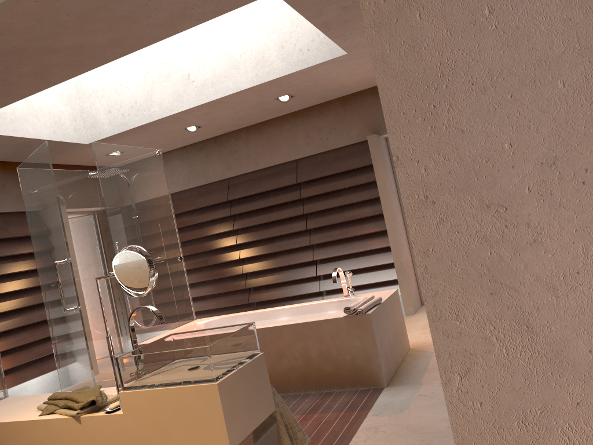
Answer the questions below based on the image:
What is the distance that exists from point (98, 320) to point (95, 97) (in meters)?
2.29

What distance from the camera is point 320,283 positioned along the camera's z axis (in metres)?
6.16

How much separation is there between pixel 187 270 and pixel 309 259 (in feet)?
5.96

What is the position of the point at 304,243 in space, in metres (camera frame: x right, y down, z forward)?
(0.10, 0.25, 6.17)

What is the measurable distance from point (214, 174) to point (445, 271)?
19.3ft

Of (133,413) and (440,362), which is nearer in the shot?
(440,362)

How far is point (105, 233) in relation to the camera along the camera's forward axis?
5.36 metres

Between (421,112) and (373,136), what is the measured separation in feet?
15.4

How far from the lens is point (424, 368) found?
11.9 feet

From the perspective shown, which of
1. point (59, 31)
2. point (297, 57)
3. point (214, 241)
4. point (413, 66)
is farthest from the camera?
point (214, 241)

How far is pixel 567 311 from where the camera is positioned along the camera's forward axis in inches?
35.6

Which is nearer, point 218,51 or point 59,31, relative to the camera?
point 59,31

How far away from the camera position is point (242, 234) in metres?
6.54

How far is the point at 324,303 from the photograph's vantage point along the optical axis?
14.4ft

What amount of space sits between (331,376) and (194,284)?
374 centimetres

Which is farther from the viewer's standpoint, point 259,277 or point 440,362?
point 259,277

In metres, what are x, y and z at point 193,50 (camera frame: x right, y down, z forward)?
(-0.98, -1.63, 4.86)

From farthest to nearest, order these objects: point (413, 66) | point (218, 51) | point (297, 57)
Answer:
point (218, 51)
point (297, 57)
point (413, 66)

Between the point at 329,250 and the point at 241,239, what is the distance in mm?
1186

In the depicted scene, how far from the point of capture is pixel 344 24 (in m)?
3.65

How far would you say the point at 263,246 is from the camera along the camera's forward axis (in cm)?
643

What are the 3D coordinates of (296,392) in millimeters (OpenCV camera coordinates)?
(2, 1208, 3649)

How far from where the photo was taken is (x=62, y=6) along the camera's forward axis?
262 cm
